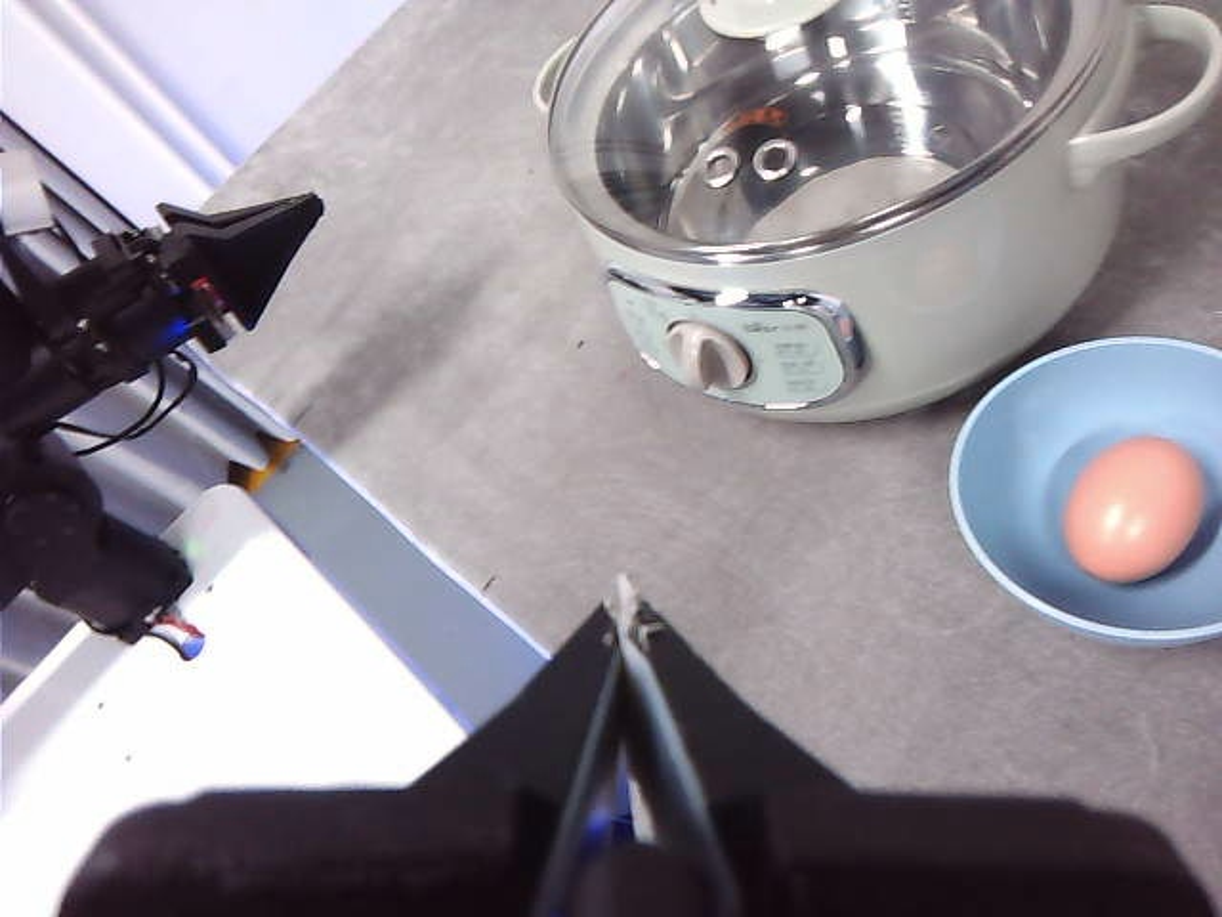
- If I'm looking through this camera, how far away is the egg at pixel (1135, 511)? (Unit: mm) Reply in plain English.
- 318 mm from the camera.
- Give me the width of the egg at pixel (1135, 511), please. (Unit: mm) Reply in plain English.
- Maybe 58 mm.
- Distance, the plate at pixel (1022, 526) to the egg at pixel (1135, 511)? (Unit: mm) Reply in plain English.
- Approximately 44 mm.
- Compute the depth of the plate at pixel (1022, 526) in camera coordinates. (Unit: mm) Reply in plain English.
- The depth is 353 mm.
